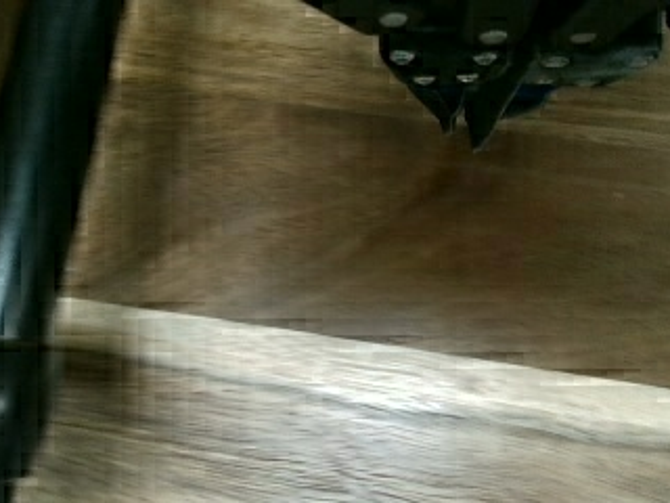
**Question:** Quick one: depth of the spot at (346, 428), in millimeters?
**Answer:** 196 millimeters

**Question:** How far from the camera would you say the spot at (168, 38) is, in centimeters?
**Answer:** 21.8 centimeters

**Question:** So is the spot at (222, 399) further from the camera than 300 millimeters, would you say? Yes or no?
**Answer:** no

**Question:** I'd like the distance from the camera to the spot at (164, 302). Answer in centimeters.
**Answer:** 20.4 centimeters

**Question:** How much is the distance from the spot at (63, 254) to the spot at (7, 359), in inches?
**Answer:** 1.0 inches

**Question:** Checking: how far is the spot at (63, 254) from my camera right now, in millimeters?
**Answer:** 144 millimeters

